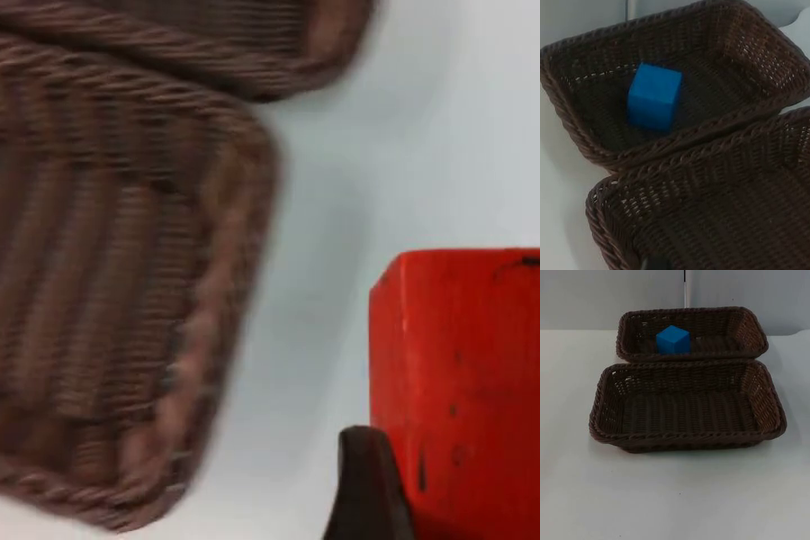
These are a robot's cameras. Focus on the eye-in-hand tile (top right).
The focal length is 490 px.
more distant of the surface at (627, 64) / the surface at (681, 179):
the surface at (627, 64)
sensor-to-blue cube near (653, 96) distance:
52.6 centimeters
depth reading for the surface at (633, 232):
47.9 centimeters
